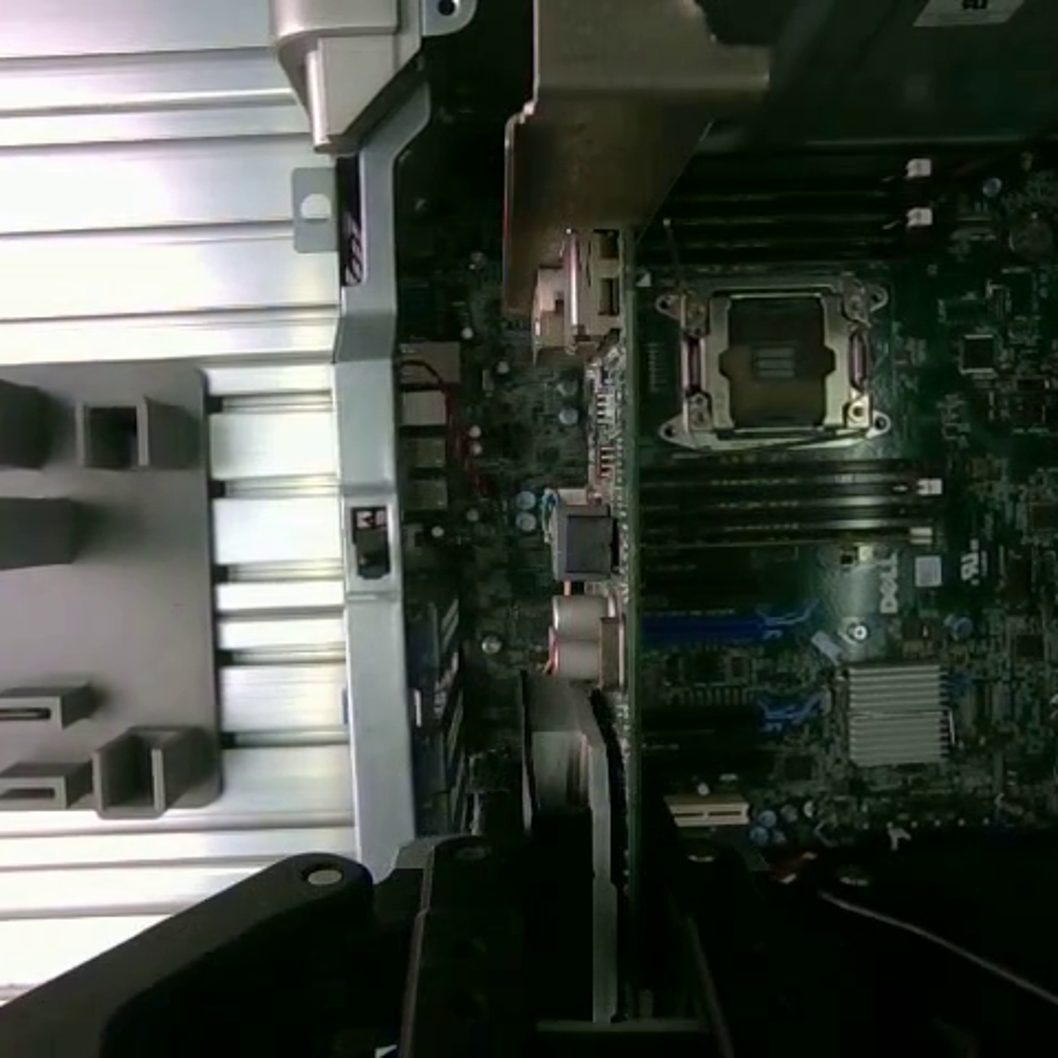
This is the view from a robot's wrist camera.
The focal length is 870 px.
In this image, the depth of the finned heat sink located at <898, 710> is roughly 38.5 cm.
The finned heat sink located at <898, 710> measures 4.2 cm across.
